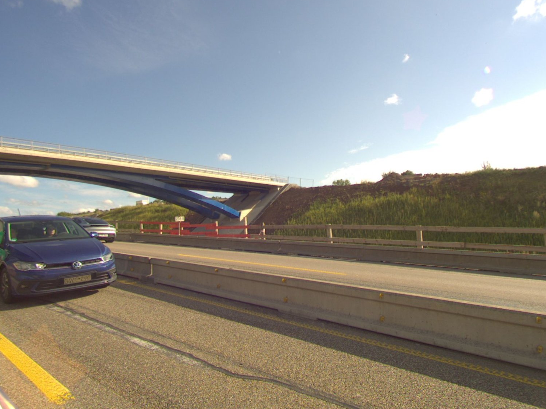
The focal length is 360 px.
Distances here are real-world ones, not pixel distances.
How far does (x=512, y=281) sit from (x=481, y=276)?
0.61m

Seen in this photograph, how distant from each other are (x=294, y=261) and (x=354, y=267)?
210 cm

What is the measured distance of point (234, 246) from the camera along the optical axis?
1632 centimetres

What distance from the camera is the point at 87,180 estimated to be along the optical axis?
47323mm

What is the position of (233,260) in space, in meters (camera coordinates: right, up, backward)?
(-1.26, -1.76, -11.69)

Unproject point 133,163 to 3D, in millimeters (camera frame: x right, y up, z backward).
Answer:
(-17167, 4905, -44568)

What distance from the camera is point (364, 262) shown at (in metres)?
11.5

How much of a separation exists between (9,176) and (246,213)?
3335 cm

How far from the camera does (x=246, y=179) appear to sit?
2356 inches

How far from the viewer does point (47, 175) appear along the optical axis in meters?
43.8

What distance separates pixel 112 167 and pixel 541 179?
159 ft

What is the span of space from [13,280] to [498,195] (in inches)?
1787

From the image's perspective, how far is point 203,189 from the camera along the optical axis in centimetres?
6172

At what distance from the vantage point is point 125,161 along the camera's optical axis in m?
43.9

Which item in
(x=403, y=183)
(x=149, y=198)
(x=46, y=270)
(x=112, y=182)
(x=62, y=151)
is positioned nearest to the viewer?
(x=46, y=270)

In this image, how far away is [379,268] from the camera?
403 inches

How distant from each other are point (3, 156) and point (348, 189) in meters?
43.9

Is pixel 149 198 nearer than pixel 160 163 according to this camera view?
No

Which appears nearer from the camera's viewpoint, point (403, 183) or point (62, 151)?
point (62, 151)

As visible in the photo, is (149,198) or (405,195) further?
(149,198)

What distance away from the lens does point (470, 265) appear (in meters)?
9.82

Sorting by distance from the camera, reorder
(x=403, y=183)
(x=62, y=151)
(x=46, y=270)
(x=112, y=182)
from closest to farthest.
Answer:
(x=46, y=270), (x=62, y=151), (x=112, y=182), (x=403, y=183)

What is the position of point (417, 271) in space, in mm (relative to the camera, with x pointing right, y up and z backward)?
(3834, -1731, -9564)
